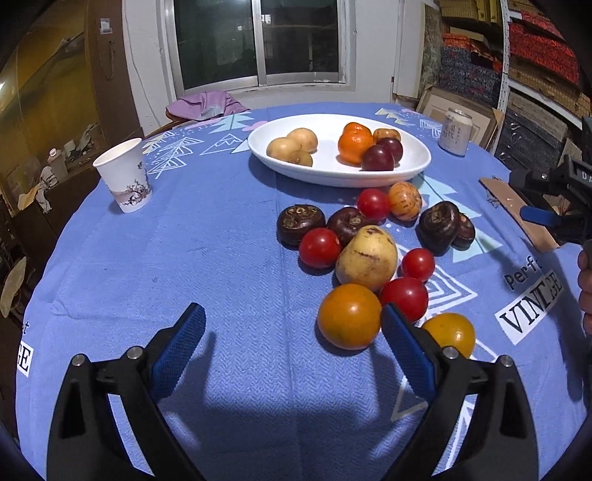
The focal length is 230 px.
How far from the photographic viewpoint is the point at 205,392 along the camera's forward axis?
0.107 m

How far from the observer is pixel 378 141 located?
26.3 centimetres

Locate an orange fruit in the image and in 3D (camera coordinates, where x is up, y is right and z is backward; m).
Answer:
(350,316), at (-0.037, 0.030, -0.110)

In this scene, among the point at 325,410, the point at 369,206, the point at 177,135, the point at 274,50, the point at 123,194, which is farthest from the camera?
the point at 274,50

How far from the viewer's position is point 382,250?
5.07 inches

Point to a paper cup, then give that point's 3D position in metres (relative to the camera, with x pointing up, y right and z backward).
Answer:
[124, 176], at (0.082, -0.204, -0.212)

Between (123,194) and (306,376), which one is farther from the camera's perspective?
(123,194)

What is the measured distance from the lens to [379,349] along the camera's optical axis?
0.408ft

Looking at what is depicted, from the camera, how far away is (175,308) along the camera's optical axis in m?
0.150

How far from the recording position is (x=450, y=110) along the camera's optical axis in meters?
0.307

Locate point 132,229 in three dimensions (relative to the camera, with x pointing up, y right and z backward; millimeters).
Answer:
(17, -188, -218)

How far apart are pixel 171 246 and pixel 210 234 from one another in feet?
0.133

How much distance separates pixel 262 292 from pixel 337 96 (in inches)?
58.36

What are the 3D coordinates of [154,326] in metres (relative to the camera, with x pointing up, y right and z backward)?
(-0.061, -0.102, -0.137)

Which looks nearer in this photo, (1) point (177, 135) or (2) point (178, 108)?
(1) point (177, 135)

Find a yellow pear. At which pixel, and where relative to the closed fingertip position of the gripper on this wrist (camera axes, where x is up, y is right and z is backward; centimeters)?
(366, 259), offset (2.6, 4.4, 0.2)

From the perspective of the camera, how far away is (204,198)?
9.89 inches

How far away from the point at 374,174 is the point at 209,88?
1.456 meters

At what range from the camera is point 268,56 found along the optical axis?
105.8cm

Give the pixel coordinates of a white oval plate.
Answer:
(414, 168)

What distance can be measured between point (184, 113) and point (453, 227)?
1170 mm
